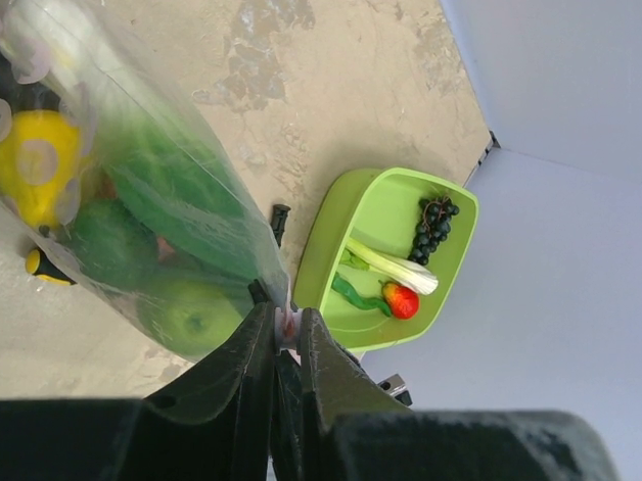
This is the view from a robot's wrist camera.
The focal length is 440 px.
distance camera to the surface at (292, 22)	47.1 cm
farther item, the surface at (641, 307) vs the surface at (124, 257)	the surface at (641, 307)
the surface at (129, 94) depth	20.3 cm
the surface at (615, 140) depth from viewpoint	72.1 cm
